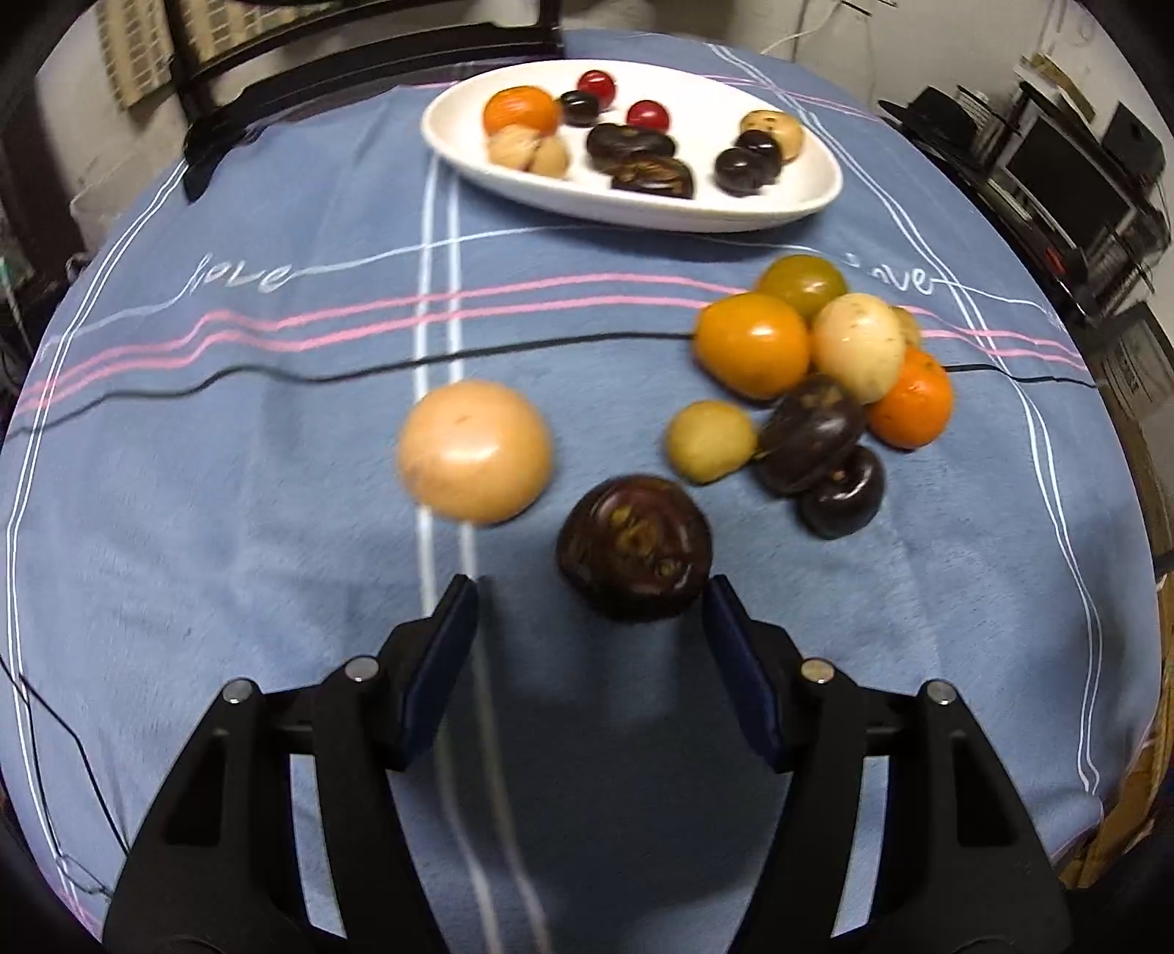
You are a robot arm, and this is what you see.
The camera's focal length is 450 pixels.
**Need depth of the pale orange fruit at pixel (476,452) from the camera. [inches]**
It's roughly 4.6 inches from the lens.

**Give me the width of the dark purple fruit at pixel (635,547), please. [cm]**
4.0 centimeters wide.

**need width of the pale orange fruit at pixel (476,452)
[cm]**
4.5 centimeters

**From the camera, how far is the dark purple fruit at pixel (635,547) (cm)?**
Looks like 11.3 centimeters.

